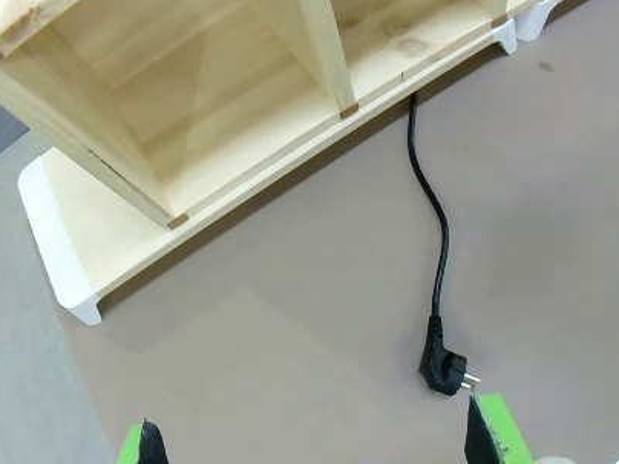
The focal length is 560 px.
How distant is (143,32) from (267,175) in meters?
0.197

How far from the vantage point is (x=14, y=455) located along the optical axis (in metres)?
1.362

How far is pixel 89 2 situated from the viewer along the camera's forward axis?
45.6cm

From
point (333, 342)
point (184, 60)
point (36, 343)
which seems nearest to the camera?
point (333, 342)

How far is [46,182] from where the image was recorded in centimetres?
56.4

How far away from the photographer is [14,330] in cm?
148.2

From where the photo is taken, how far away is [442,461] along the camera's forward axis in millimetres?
457

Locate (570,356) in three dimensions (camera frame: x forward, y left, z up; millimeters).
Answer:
(463, -241, -110)

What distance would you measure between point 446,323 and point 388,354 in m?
0.061

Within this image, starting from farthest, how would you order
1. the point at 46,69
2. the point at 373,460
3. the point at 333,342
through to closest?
the point at 333,342 > the point at 373,460 > the point at 46,69

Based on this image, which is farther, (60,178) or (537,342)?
(60,178)

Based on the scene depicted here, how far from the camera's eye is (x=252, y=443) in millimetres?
494

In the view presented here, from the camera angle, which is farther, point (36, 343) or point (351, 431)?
point (36, 343)

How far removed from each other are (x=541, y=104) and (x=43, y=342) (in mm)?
1431

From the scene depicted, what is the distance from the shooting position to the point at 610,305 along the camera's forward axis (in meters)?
0.469

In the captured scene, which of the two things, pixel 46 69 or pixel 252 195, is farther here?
pixel 252 195

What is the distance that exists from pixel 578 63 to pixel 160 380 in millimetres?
563

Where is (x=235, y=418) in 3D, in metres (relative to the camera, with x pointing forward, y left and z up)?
(0.504, 0.069, -0.177)

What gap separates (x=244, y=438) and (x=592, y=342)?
33.9 cm

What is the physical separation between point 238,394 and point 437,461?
197mm

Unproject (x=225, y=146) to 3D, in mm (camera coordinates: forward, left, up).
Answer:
(515, 78, 81)

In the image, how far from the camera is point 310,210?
555 millimetres

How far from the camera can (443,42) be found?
1.659 feet
